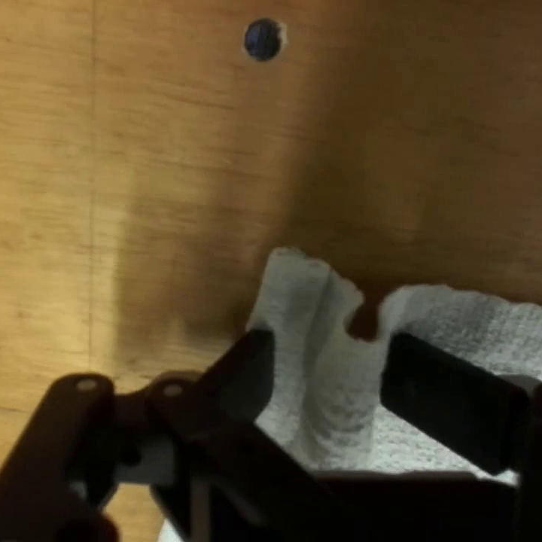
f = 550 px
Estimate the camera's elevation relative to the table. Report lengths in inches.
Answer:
5.6
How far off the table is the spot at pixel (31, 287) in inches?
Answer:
0.0
